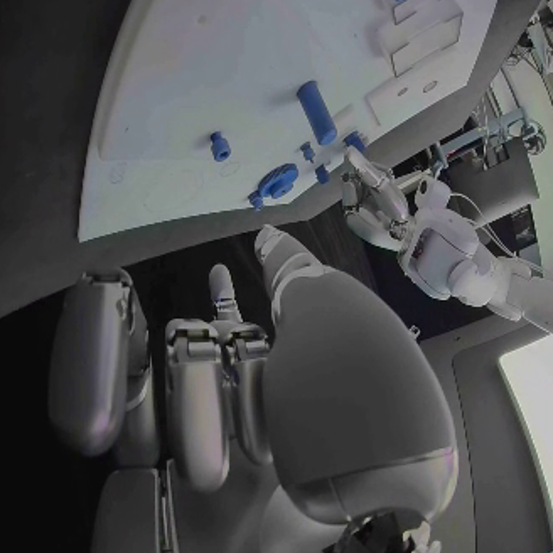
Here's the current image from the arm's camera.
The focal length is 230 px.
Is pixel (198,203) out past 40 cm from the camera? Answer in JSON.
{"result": false}
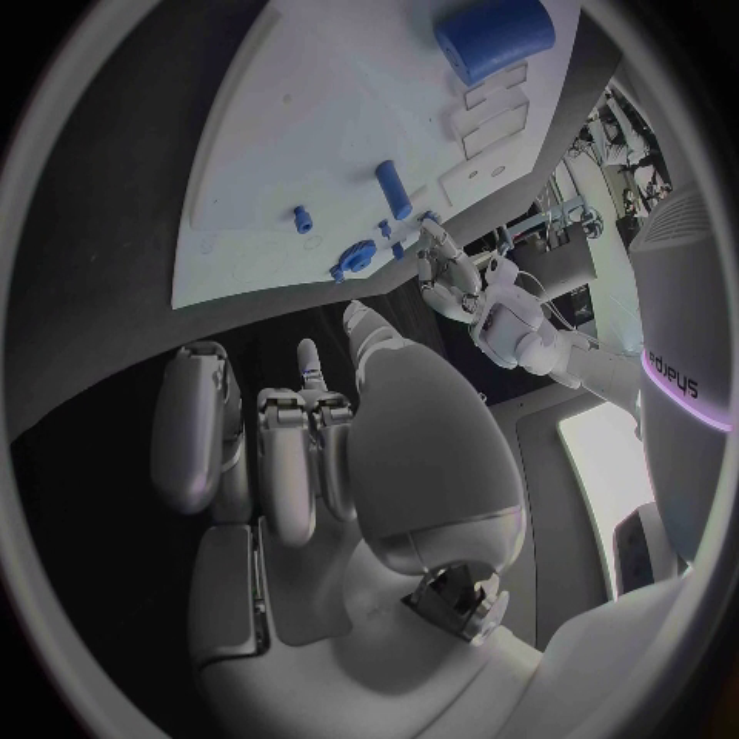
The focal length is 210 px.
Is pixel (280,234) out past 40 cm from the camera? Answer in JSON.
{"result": false}
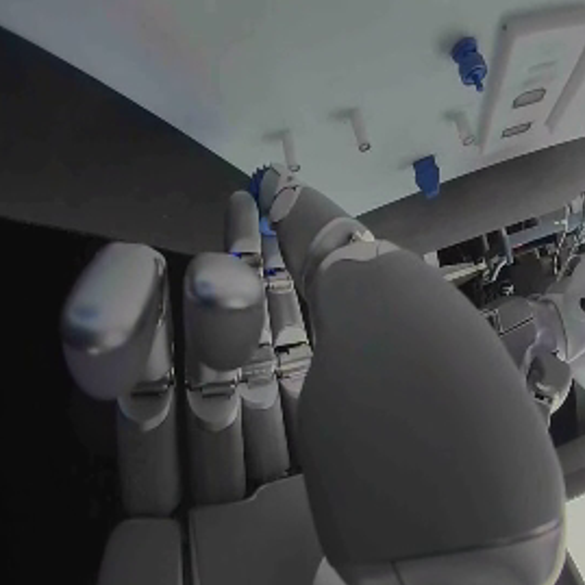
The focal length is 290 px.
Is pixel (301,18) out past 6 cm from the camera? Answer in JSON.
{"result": true}
